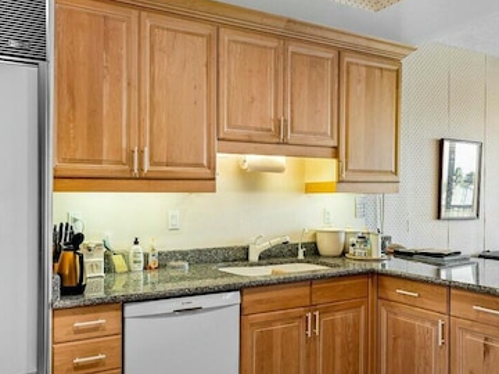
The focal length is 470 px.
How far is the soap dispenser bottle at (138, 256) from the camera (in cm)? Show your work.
Edge pixels: (137, 236), (137, 271)
Actual size ≈ 19.5 cm
Apparent size = 271 - 236 = 35 px
Distance = focal length · actual size / apparent size = 470 · 19.5 / 35 = 261.9 cm
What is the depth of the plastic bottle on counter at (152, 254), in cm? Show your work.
Edge pixels: (153, 237), (153, 270)
Actual size ≈ 18.7 cm
Apparent size = 270 - 237 = 33 px
Distance = focal length · actual size / apparent size = 470 · 18.7 / 33 = 266.3 cm
